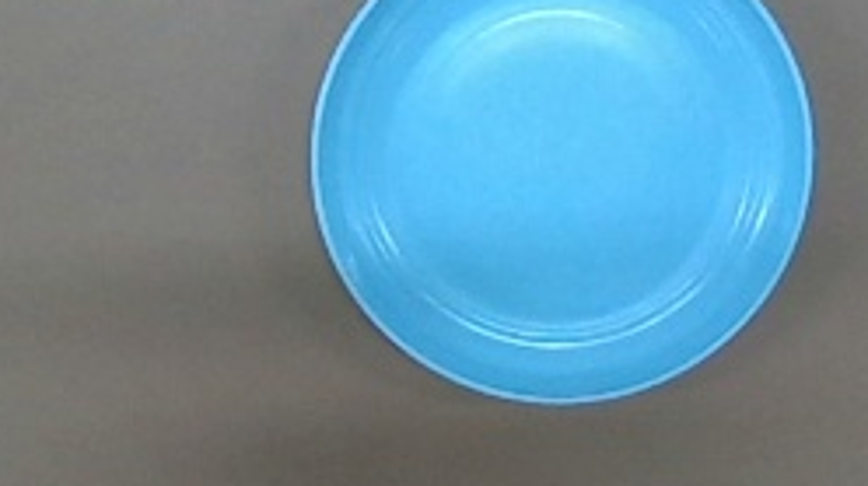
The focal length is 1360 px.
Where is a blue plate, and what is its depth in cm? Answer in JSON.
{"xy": [561, 141], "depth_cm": 55.2}
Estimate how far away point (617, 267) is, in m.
0.56
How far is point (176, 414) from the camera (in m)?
0.57
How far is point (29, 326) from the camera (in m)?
0.57
